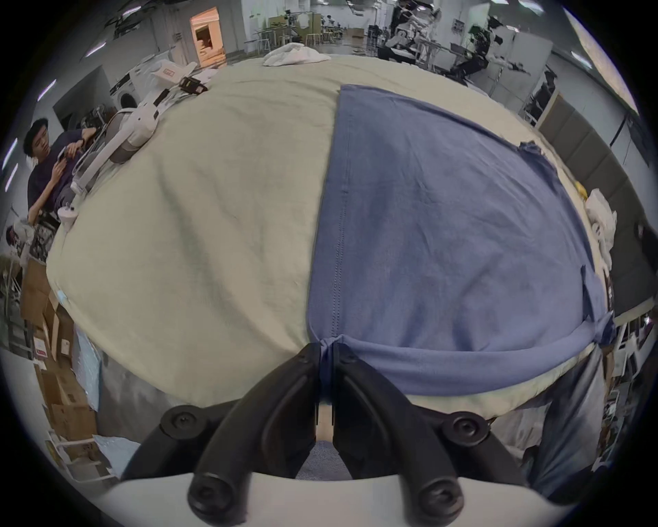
What's the depth of pixel x=417, y=121 in this frame, in mm? Tell me briefly. -> Roughly 226mm from the viewpoint.
depth from camera for pixel x=375, y=291
Give it in mm. Tell me briefly. -> Around 160mm.
Which is nearer to us in this shot, pixel x=455, y=189 or pixel x=285, y=396? Tell me briefly. -> It looks like pixel x=285, y=396 is nearer.
camera to pixel x=482, y=312 longer than camera to pixel x=395, y=120? -> No.
In the actual world, pixel x=395, y=120 is how far from pixel x=482, y=312, in mm? Tell me briefly. -> I'd say 274mm.
What's the range from the camera to pixel x=495, y=218, in mm? Tell me briefly. -> I'd say 185mm.
What's the 3D distance pixel x=375, y=291 to pixel x=495, y=218, in mm? Tell me briefly. -> Somewhere around 194mm.
